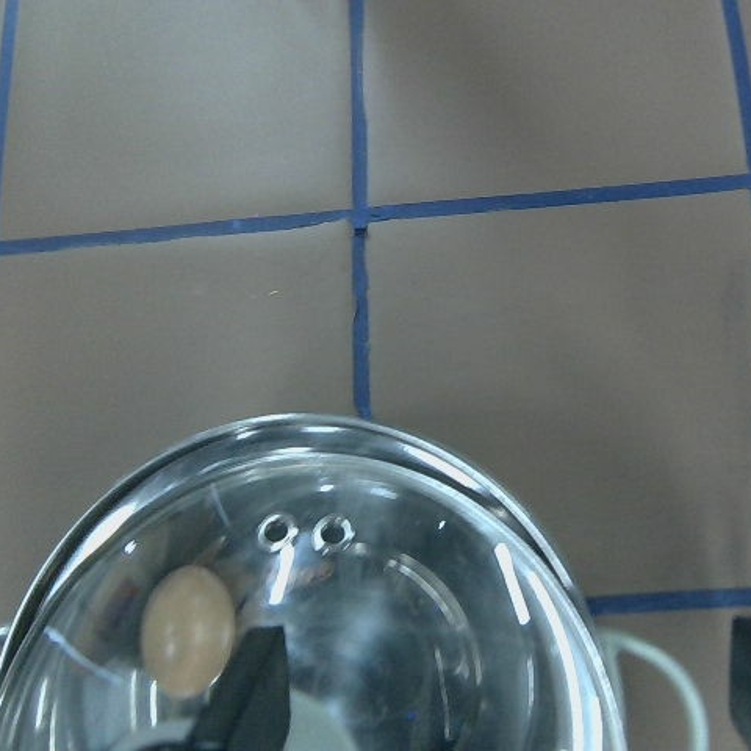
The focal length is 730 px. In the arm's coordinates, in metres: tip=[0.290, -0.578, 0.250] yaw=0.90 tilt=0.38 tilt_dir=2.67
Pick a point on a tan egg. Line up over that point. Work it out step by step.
Tan egg: at (186, 629)
Spot straight below the gripper: (511, 597)
Gap right in the image ≈ -0.154 m
Gap up in the image ≈ -0.010 m
Image right, in the arm's axes = (cos(yaw), sin(yaw)) = (cos(0.90), sin(0.90)) = (0.622, 0.783)
Image up, in the arm's axes = (-sin(yaw), cos(yaw)) = (-0.783, 0.622)
Move = gap right × image right + gap up × image up = -0.154 × (0.622, 0.783) + (-0.010) × (-0.783, 0.622) = (-0.088, -0.127) m
Target = tip + move = (0.290, -0.578) + (-0.088, -0.127) = (0.202, -0.705) m
Length of the move = √((-0.088)² + (-0.127)²) = 0.155 m
Lined up to begin with (within 0.02 m)? 0.155 ≥ 0.02, so no
